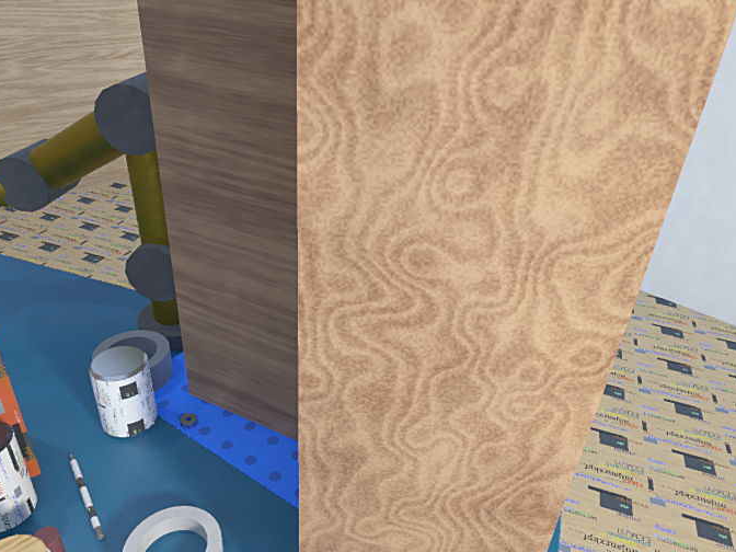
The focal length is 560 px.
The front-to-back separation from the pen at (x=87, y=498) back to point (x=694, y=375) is 174.4cm.
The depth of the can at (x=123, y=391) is 75.0cm.
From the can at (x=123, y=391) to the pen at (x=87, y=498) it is 13.4cm.
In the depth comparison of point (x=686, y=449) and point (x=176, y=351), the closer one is point (x=176, y=351).
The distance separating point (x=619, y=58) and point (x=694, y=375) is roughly 256.0cm.
